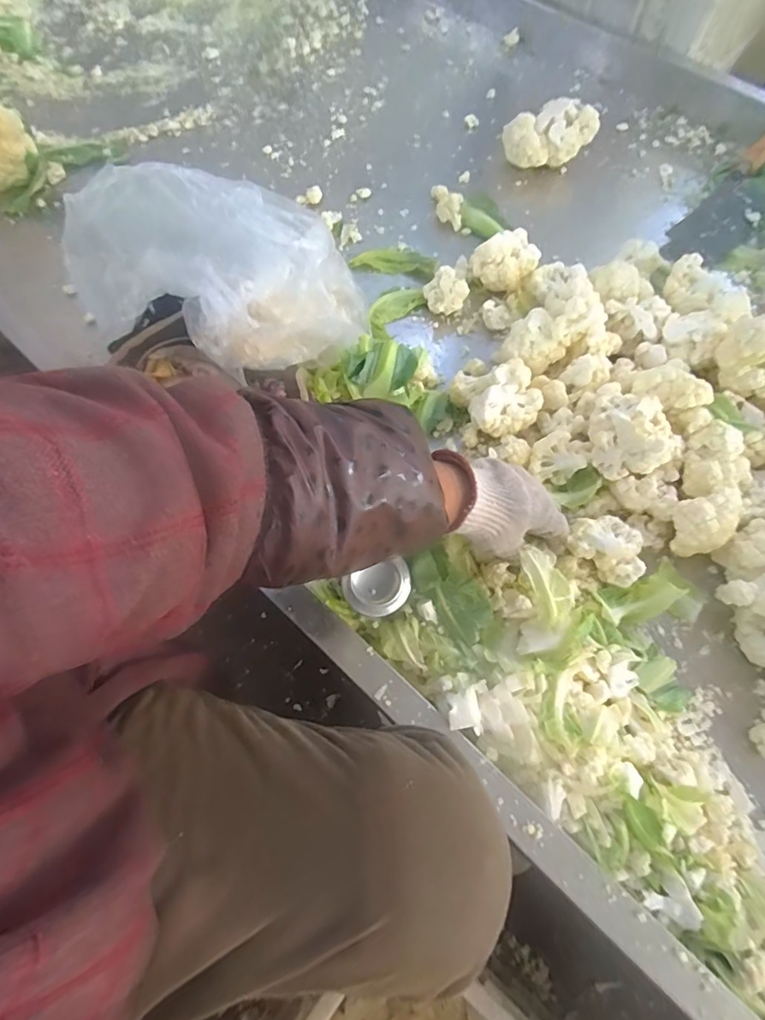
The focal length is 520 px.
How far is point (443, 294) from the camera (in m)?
0.685
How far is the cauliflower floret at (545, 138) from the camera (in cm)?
80.3
